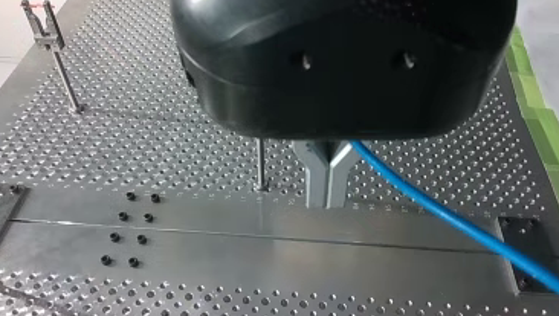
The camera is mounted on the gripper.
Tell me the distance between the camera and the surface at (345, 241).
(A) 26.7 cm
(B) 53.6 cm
(B)
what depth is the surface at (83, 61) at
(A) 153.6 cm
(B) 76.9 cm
(B)
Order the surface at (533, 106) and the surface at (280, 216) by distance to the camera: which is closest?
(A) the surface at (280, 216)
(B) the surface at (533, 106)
(A)
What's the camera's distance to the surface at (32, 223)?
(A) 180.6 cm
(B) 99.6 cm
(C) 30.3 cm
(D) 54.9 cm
(D)
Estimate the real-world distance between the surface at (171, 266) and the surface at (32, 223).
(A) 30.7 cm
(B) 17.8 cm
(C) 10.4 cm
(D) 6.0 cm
(B)
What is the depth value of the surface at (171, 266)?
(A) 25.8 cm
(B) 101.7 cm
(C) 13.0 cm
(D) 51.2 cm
(D)
